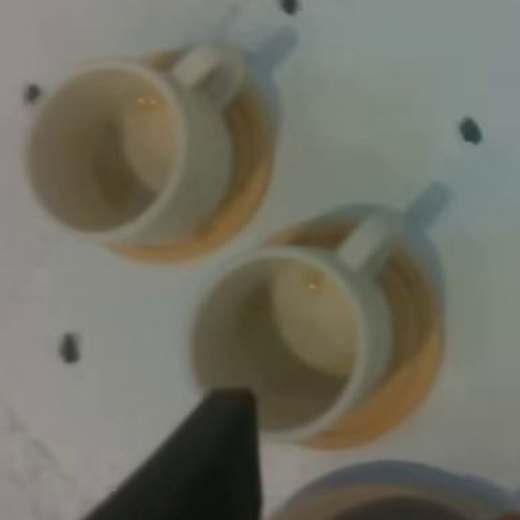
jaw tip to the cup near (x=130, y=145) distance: 19.2 cm
